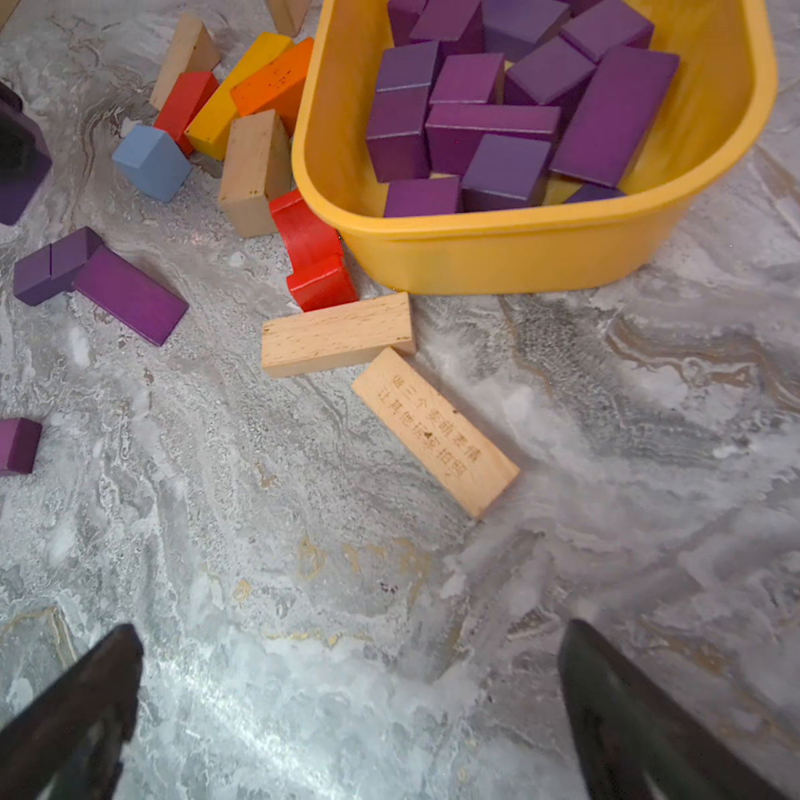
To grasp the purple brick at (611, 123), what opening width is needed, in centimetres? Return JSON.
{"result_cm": 3.0}
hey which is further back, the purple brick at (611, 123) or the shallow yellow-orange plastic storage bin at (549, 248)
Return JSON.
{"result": "purple brick"}
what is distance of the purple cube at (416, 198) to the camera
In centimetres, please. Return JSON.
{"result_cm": 20.2}
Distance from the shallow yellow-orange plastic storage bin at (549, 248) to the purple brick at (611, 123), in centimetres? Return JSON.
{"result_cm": 7.2}
